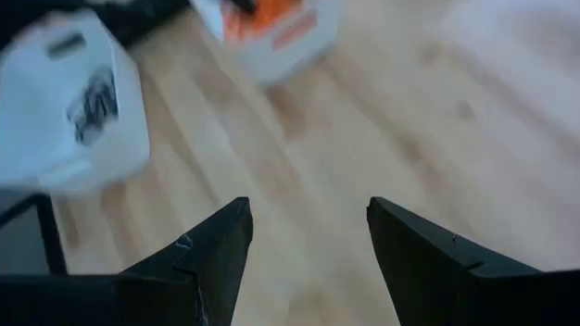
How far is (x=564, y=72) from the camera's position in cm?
29.1

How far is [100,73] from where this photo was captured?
16.88 inches

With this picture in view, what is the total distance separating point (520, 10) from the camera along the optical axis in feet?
1.067

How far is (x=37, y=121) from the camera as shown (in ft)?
1.231

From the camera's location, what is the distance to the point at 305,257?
28.3cm

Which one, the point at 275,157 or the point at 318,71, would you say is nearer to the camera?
the point at 275,157

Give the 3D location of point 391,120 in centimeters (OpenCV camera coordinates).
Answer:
(10.5, -4.4, 31.3)

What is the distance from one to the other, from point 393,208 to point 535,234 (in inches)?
9.25

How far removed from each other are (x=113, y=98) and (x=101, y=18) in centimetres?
11.3

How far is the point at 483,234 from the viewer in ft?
0.844

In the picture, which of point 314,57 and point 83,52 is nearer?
point 314,57

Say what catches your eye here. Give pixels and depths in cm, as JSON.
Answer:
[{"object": "orange basket", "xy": [270, 30], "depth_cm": 29.1}]

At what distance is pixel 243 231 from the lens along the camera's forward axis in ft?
0.301

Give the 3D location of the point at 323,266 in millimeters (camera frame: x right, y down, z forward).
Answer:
(31, 95, 277)

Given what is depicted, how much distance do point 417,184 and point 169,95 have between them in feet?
1.049

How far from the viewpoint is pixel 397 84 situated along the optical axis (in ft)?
1.070

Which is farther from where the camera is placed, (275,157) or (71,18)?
(71,18)

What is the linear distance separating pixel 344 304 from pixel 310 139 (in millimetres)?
164
